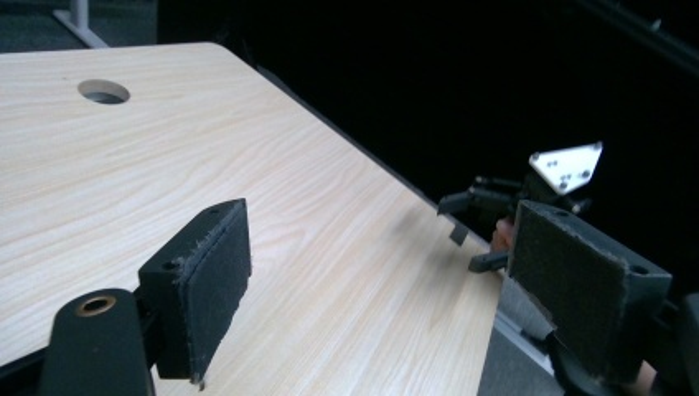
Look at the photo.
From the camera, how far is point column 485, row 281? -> 47.6 centimeters
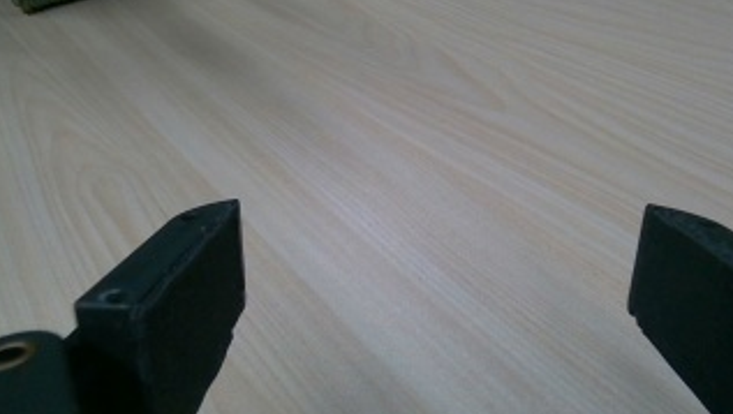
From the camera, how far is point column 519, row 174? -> 21.2 centimeters
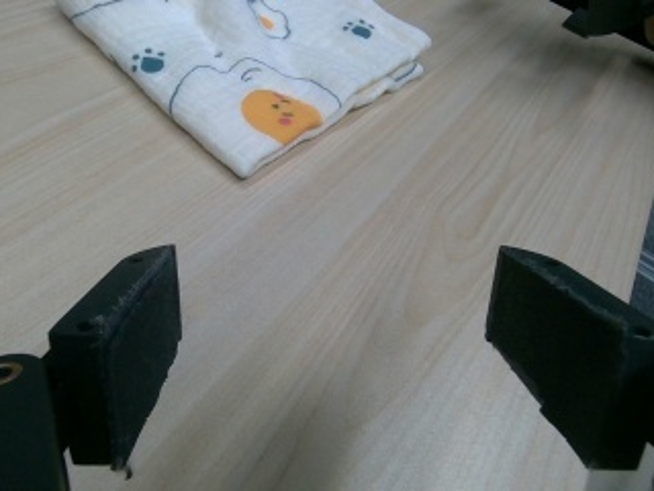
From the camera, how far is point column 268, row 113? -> 19.3 centimeters
